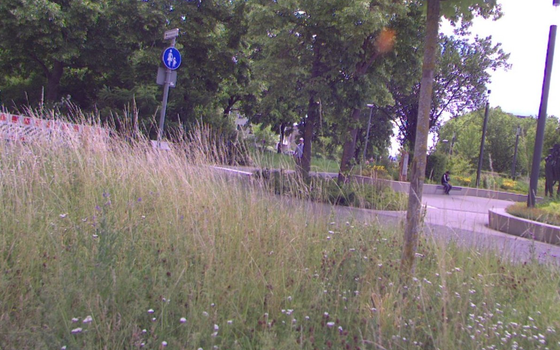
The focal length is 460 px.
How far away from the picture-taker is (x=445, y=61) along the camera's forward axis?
26208mm

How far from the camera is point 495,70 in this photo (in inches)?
1050

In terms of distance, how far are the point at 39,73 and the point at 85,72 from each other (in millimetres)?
2170

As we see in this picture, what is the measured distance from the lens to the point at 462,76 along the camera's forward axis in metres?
26.2

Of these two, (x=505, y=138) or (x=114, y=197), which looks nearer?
(x=114, y=197)

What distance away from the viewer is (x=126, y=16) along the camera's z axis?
19.3 metres

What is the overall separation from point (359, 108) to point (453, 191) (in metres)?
13.9

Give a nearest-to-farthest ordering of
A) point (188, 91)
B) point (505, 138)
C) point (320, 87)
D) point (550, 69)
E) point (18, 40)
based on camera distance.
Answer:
1. point (550, 69)
2. point (320, 87)
3. point (188, 91)
4. point (18, 40)
5. point (505, 138)

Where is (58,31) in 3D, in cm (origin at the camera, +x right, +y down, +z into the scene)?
(-854, -537, 1848)

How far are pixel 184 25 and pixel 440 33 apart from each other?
18538mm

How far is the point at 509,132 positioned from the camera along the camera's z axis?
234ft

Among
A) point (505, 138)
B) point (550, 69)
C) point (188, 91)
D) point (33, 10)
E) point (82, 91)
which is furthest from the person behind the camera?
point (505, 138)

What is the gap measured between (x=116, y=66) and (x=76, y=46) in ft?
5.68

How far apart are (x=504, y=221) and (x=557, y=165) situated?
43.2 feet

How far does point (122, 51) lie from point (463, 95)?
2073 cm

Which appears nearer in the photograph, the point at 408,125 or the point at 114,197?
the point at 114,197

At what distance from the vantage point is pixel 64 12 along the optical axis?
19812 mm

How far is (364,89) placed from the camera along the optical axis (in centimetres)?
1377

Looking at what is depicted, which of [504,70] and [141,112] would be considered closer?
[141,112]

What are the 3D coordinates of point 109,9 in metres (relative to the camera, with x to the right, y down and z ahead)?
(-6.99, -6.62, 19.42)

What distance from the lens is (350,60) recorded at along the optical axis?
13.8 m

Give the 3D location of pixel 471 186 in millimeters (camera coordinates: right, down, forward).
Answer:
(11805, 693, 27677)

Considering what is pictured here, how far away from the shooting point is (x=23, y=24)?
17519 millimetres
